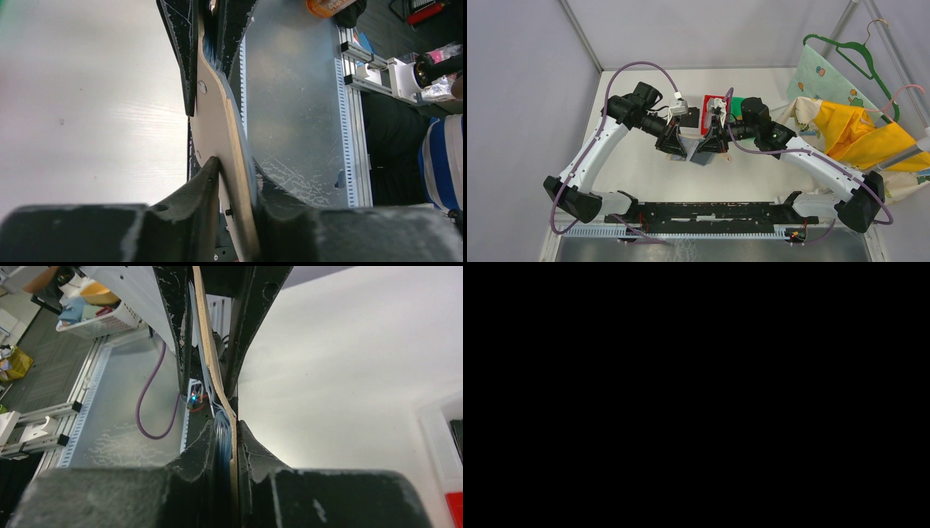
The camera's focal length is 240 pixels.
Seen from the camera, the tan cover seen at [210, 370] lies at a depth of one hundred eleven millimetres.
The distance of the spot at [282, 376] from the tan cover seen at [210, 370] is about four hundred fourteen millimetres.
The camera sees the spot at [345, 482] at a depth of thirty-three millimetres.
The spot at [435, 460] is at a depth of three hundred seventeen millimetres.
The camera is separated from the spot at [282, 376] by five hundred six millimetres.
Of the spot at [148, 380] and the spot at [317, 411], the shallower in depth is the spot at [317, 411].
